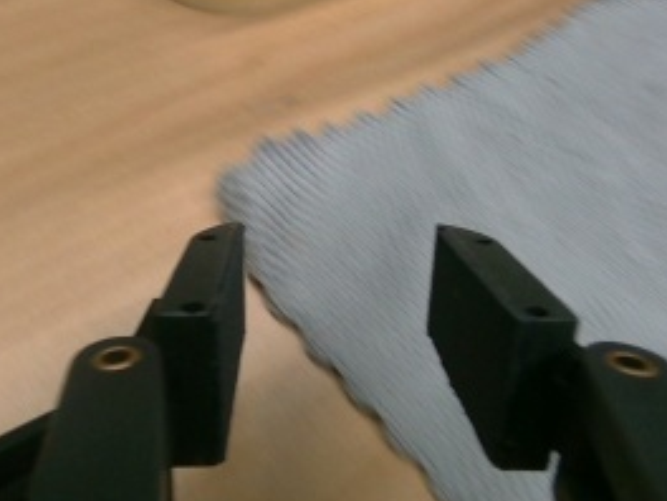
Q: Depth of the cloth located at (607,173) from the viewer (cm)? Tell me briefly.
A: Maybe 18.1 cm.
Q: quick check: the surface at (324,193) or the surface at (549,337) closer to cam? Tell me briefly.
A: The surface at (549,337) is closer to the camera.
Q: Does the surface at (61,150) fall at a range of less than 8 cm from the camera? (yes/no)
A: No
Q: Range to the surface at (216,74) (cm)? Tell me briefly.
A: It's about 17.6 cm away.
